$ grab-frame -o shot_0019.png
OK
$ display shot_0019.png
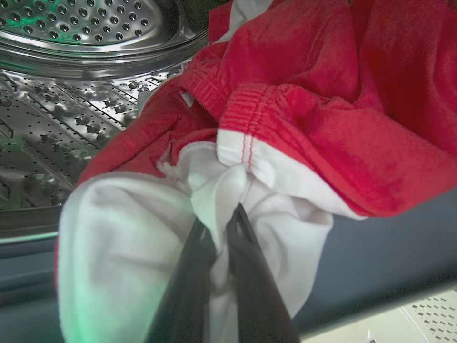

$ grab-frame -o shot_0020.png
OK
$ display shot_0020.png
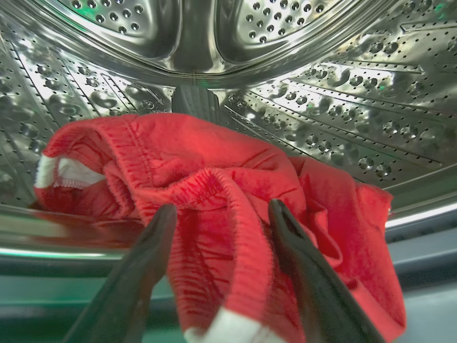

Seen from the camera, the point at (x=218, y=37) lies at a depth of 28.6 centimeters.
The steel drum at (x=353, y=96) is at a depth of 24.8 centimeters.
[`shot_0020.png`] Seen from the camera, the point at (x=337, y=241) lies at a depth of 10.5 centimeters.
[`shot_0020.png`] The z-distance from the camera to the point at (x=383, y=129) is 21.9 centimeters.
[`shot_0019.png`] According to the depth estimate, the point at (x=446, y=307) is 26.2 centimeters from the camera.
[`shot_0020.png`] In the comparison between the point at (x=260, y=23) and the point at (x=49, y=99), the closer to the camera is the point at (x=49, y=99).
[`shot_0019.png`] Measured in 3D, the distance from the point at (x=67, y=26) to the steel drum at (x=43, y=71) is 6.5 centimeters.
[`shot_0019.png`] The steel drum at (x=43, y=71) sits 28.3 centimeters from the camera.
